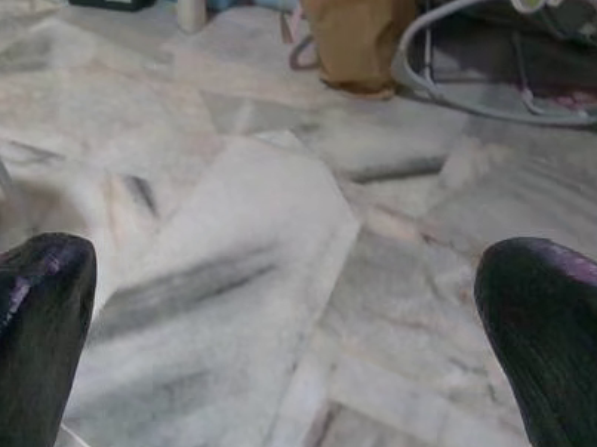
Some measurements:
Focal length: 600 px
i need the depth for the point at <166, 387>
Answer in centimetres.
83.5
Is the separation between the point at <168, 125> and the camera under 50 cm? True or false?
false
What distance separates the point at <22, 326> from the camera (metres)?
0.068
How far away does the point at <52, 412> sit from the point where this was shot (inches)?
3.2
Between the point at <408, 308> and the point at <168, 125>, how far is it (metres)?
0.594
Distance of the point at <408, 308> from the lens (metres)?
0.964
